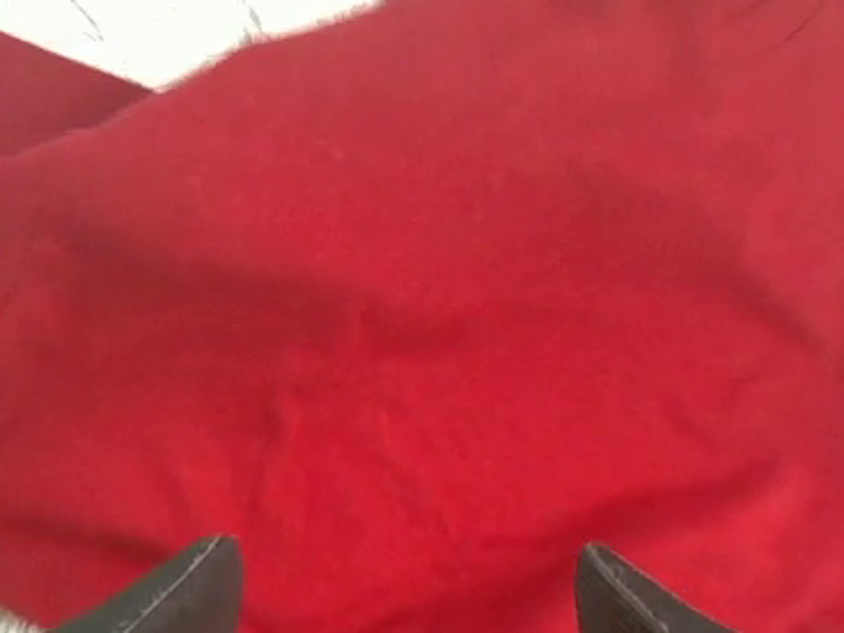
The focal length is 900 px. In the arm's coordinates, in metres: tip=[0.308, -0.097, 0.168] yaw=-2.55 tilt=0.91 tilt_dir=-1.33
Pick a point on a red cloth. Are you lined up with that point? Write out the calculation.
Red cloth: at (680, 239)
Spot straight below the gripper: (217, 491)
Error right in the picture ≈ 0.176 m
Error up in the picture ≈ 0.092 m
Picture right, in the arm's axes = (cos(yaw), sin(yaw)) = (cos(-2.55), sin(-2.55)) = (-0.830, -0.558)
Picture up, in the arm's axes = (-sin(yaw), cos(yaw)) = (0.558, -0.830)
Move = error right × picture right + error up × picture up = 0.176 × (-0.830, -0.558) + 0.092 × (0.558, -0.830) = (-0.095, -0.175) m
Target = tip + move = (0.308, -0.097) + (-0.095, -0.175) = (0.213, -0.272) m
Distance to move = √((-0.095)² + (-0.175)²) = 0.199 m
Lined up (within 0.02 m)? 0.199 ≥ 0.02, so no
